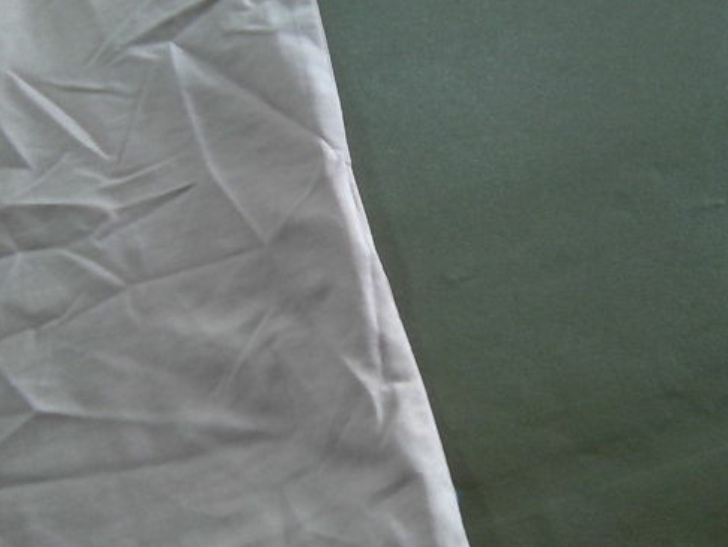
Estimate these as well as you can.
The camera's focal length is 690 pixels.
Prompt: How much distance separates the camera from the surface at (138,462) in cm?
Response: 18.0

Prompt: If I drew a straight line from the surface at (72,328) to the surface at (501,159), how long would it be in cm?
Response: 13.1

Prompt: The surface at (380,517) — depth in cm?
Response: 16.4

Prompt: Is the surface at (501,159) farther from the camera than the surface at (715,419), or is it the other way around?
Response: surface at (501,159)

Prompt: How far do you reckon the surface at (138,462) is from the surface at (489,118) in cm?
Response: 13.7

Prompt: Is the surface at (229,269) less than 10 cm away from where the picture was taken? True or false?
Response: false

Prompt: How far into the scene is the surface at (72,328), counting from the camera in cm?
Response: 19.9

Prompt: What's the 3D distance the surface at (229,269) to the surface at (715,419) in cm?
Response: 13.3

